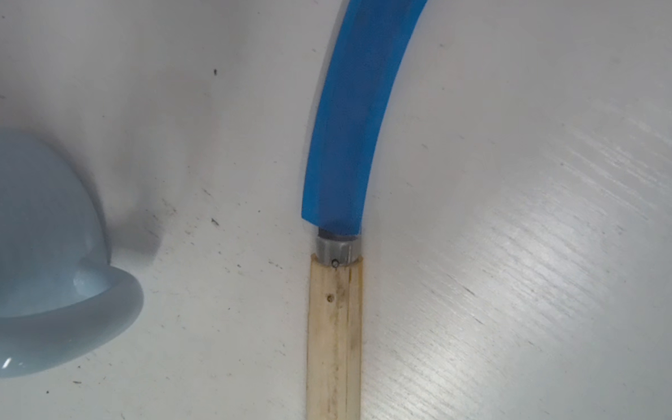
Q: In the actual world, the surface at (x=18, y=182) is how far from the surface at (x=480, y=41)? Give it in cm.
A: 17.1
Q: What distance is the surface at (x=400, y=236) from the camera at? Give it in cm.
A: 15.0
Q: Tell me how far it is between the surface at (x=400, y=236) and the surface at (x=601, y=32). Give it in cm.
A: 8.5
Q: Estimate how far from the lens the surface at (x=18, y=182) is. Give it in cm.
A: 12.8
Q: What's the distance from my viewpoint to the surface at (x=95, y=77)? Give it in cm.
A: 15.1
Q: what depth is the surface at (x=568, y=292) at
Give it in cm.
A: 14.7
